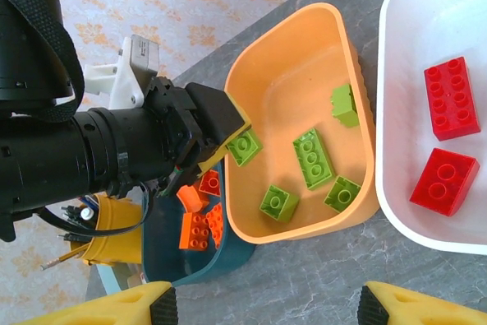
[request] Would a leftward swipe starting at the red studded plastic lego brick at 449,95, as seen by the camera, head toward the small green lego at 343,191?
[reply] yes
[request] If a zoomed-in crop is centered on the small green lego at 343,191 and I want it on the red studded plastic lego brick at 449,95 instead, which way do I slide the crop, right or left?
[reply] right
